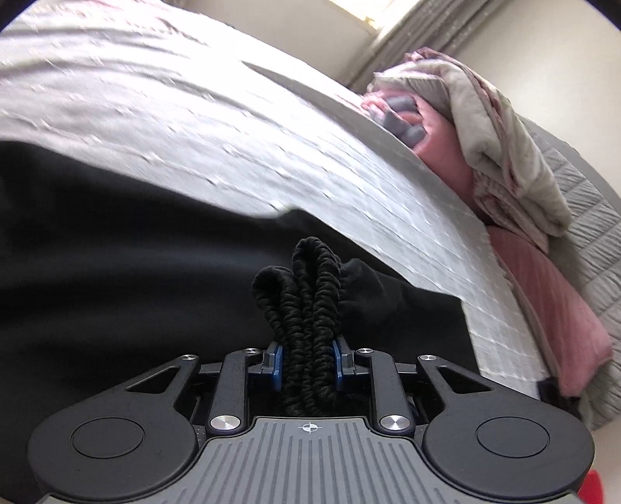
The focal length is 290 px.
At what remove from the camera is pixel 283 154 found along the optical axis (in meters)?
0.382

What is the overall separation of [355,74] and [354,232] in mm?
2105

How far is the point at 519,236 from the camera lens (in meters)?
0.867

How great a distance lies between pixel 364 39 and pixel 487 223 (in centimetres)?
184.3

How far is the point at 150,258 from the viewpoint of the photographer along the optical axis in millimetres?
162

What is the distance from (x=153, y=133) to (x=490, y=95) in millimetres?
936

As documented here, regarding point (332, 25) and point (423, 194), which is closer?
point (423, 194)

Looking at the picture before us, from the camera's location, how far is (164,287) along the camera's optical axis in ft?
0.527

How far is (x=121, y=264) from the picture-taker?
5.81 inches

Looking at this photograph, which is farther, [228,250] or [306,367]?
[228,250]

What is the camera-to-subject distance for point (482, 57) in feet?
5.120

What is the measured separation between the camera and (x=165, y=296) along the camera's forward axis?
6.27 inches

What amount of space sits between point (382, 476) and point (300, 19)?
241.7 cm

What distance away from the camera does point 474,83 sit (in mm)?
680

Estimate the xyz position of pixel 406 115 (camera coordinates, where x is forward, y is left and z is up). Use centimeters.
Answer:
(82.6, -31.1, 50.6)

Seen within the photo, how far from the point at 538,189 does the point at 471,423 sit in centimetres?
90.7

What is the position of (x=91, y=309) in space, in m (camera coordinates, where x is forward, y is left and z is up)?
(0.127, 0.122, -0.022)

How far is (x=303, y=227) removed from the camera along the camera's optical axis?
274 mm

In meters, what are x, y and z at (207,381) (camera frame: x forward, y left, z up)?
(0.088, 0.035, -0.037)

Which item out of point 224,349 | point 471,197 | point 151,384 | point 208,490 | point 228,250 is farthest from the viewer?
point 471,197

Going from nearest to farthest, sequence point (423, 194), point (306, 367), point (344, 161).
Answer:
point (306, 367), point (344, 161), point (423, 194)

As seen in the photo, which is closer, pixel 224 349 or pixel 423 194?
pixel 224 349

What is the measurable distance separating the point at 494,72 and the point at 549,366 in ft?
6.759
